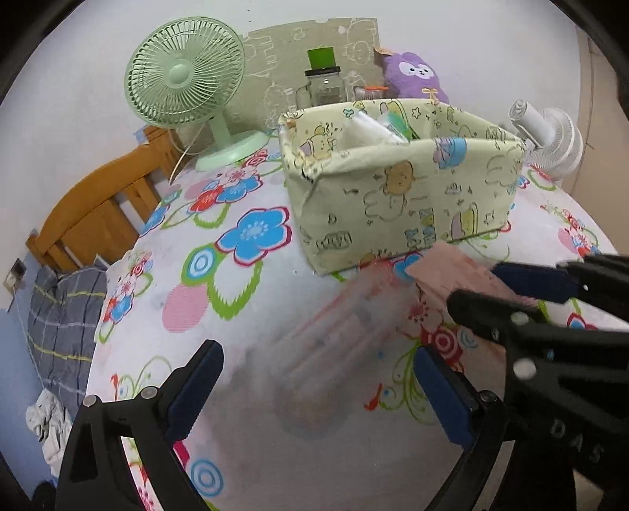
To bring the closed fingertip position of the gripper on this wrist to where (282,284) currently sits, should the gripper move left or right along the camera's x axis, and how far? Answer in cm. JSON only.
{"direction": "left", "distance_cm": 2.8}

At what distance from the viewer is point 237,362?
0.160 m

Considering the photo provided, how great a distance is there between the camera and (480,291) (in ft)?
0.367

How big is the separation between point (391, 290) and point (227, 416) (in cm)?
14.9

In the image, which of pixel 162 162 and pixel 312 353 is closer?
pixel 312 353

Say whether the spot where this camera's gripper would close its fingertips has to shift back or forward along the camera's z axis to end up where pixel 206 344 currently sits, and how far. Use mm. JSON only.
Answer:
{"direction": "back", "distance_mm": 29}

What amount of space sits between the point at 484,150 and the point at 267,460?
0.806 ft

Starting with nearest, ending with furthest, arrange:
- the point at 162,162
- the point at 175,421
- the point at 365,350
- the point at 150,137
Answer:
the point at 175,421 < the point at 365,350 < the point at 150,137 < the point at 162,162

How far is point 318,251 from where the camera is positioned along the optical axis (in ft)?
0.554

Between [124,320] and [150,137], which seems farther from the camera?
[150,137]

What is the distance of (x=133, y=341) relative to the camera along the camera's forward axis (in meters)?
0.185

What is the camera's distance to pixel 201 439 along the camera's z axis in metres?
0.124

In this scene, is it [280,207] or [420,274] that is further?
[280,207]

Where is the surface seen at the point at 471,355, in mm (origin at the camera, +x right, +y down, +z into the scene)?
(103, 53, 131)

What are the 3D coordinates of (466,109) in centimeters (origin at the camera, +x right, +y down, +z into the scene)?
(47.2, -52.4, 51.8)

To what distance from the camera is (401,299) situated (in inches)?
6.67

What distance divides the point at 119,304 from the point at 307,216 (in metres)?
0.260

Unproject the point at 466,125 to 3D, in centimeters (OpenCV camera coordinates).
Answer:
(15.5, -15.5, 17.8)

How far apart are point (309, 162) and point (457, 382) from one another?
12.3cm

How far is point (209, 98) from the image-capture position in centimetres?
29.4

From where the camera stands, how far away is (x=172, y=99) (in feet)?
0.861

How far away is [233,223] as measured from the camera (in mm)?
273

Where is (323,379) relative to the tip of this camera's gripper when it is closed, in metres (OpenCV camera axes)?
(0.004, 0.031, 0.013)

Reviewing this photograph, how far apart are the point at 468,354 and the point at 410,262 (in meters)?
0.088

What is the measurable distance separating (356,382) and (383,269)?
92mm

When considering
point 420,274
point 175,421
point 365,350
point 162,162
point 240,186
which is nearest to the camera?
point 175,421

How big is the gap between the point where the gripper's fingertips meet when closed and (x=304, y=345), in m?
0.034
